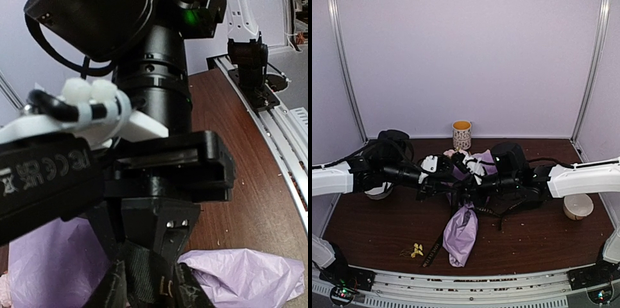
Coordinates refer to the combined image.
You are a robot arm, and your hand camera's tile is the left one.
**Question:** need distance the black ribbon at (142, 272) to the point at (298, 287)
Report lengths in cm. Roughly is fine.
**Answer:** 24 cm

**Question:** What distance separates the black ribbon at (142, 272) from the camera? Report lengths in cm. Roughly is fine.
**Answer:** 9 cm

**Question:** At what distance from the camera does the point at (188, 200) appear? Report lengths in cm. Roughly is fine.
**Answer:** 12 cm

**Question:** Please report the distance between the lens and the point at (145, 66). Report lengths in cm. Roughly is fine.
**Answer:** 13 cm

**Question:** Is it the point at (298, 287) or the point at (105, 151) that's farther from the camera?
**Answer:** The point at (298, 287)

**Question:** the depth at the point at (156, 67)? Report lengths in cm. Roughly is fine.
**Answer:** 13 cm

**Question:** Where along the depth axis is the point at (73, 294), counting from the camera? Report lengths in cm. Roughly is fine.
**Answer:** 19 cm

